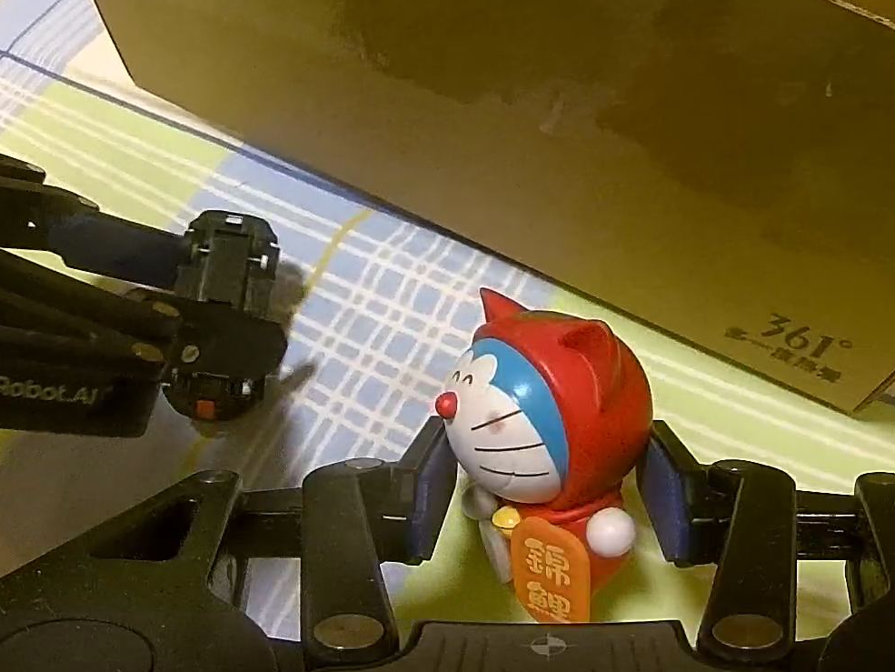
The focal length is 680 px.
Q1. Between the big cardboard box at (778, 109) and the Doraemon figurine, which one is actually smaller?
A1. The Doraemon figurine.

Q2. Could you check if the Doraemon figurine is to the left or right of the big cardboard box at (778, 109) in this image?
A2. Left.

Q3. With the Doraemon figurine as the fixed target, is the big cardboard box at (778, 109) moved down or up in the image?
A3. Down.

